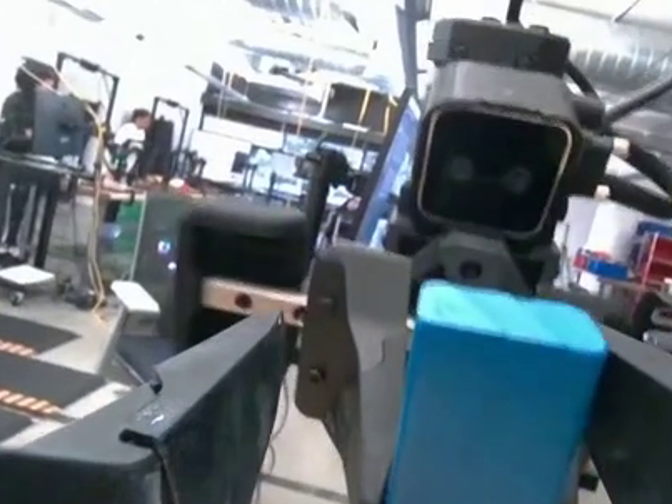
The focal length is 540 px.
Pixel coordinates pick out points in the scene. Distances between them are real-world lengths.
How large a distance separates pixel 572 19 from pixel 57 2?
4.31 metres

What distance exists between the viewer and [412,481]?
9.3 cm

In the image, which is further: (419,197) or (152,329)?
(152,329)

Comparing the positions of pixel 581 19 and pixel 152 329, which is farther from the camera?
pixel 581 19

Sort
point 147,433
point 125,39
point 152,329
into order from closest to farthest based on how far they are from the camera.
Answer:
point 147,433 < point 152,329 < point 125,39

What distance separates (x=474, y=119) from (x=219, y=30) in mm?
5027

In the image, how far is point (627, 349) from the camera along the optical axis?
0.08 metres

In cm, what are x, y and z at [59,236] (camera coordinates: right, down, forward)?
(-205.0, -12.0, 418.7)

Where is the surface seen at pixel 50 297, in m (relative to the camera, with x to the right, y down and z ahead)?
(-2.028, 0.327, 4.030)

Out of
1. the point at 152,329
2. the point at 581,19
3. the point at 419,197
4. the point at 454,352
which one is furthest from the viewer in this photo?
the point at 581,19

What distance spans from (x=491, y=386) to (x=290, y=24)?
479.5 centimetres

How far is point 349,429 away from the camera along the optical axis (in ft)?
0.41

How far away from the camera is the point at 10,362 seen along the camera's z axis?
2928 mm

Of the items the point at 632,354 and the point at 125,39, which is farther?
the point at 125,39

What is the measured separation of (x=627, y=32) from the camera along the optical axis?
3689 millimetres

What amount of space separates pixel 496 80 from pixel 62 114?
13.774ft

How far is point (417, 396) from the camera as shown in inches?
3.46

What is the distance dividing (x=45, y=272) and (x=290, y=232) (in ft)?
14.21

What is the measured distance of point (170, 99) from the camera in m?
4.87

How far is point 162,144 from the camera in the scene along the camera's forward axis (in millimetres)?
4670

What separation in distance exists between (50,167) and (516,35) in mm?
4109

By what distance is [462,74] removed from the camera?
17.1 cm

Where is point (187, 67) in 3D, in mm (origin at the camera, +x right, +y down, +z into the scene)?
(-1319, -1655, 4939)
